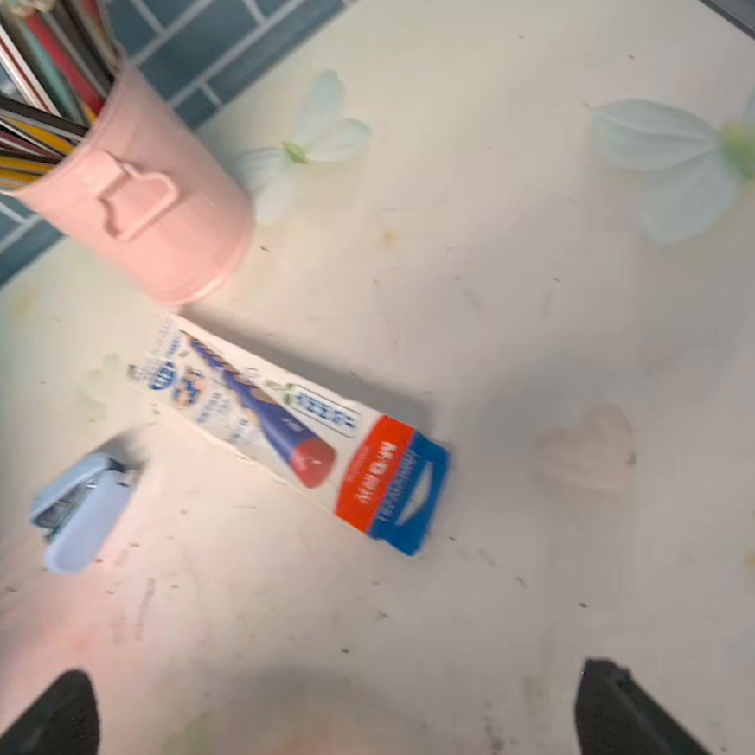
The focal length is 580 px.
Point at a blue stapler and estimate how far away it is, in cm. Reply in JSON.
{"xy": [80, 504], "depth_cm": 31.8}
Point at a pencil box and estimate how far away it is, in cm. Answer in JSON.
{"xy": [345, 454], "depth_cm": 26.6}
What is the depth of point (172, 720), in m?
0.273
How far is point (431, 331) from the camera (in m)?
0.287
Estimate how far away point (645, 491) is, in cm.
22.1
